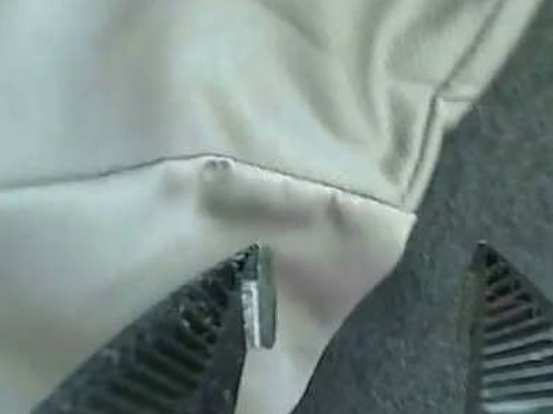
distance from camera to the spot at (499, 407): 9 centimetres
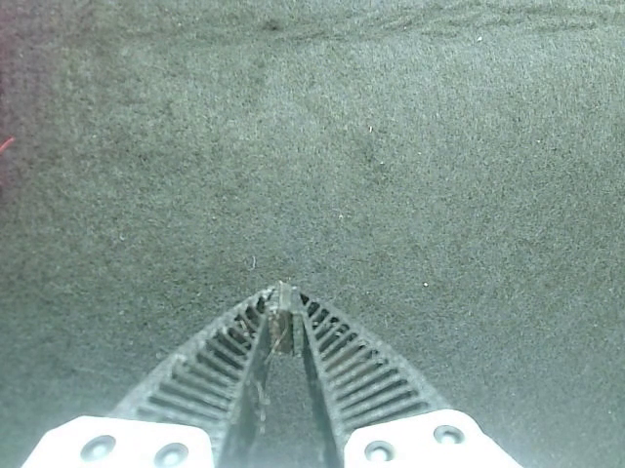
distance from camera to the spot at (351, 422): 8 centimetres
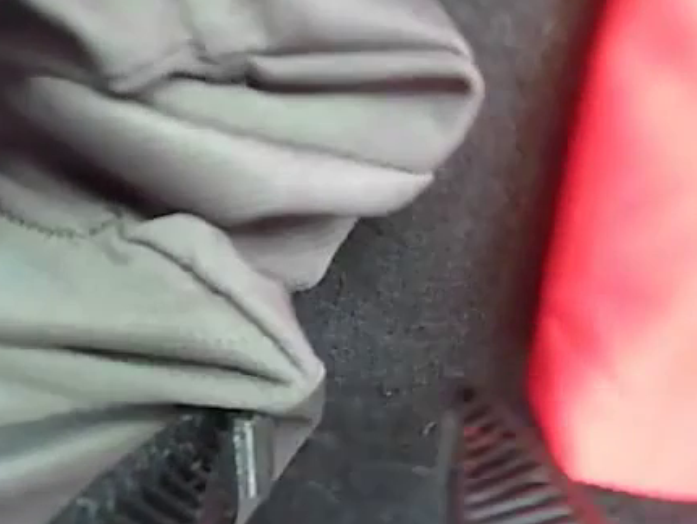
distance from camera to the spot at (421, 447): 16 centimetres
